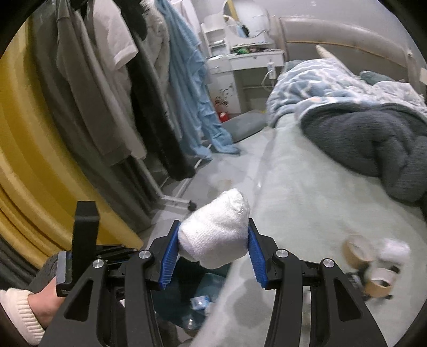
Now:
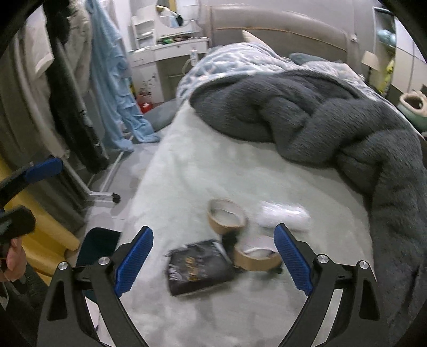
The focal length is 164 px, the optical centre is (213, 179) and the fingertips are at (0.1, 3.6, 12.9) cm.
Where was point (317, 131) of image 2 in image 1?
[418, 174]
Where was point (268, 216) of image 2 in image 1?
[390, 251]
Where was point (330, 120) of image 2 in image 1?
[426, 164]
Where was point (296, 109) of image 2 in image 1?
[401, 148]
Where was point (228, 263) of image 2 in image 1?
[361, 293]
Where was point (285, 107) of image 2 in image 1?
[396, 146]
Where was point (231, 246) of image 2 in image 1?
[362, 277]
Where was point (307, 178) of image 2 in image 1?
[403, 216]
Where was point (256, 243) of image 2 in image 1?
[375, 275]
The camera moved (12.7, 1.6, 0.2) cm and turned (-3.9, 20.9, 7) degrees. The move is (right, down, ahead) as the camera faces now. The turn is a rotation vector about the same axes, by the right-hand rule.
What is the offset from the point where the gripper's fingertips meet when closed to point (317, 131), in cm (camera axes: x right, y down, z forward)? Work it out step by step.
Match in image 1: (418, 174)
Lens distortion: too large to triangulate
Depth by eye ≈ 22.1 cm
Right of the camera ≈ 17.1 cm
Down from the camera ≈ -7.8 cm
From the fingertips = (right, down, depth) − fingertips = (17.1, -7.8, 22.1) − (0.1, 3.6, 12.9) = (17.0, -11.4, 9.2) cm
If I closed now, would that point be between the fingertips? no
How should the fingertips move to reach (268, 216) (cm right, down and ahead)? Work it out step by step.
Match in image 1: (390, 251)
Lens distortion: too large to triangulate
Depth by eye ≈ 18.3 cm
Right of the camera ≈ 6.5 cm
Down from the camera ≈ 4.3 cm
From the fingertips = (right, down, depth) − fingertips = (6.5, 4.3, 18.3) − (0.1, 3.6, 12.9) = (6.4, 0.7, 5.4) cm
If I closed now, would that point be between the fingertips? no
